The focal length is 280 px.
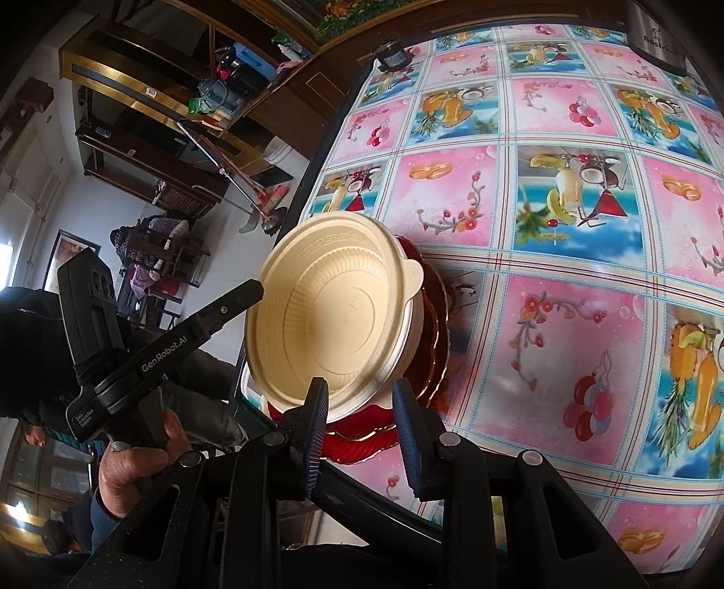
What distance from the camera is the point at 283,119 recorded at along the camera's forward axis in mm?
1326

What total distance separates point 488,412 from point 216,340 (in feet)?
7.790

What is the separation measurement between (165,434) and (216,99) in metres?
1.882

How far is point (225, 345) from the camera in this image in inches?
79.71

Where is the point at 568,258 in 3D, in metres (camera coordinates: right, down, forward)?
(0.170, -0.044, 0.174)

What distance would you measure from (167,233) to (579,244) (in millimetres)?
3551

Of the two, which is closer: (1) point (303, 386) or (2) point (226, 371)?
(1) point (303, 386)

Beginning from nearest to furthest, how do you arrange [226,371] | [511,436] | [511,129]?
[511,436] → [511,129] → [226,371]

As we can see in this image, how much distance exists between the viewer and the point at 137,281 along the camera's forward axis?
8.341 ft

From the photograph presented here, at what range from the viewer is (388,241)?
16.3 cm

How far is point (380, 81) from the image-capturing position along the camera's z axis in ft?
1.373

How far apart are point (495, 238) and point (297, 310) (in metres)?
0.188

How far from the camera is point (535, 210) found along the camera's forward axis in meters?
0.200

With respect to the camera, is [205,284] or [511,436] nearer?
[511,436]

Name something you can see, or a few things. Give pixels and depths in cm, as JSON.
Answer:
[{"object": "red plates", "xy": [435, 326], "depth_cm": 18.6}]

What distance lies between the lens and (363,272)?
21.9 centimetres

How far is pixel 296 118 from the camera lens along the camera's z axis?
1305 mm

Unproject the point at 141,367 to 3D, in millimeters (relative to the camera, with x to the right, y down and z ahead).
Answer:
(-120, 30, 117)
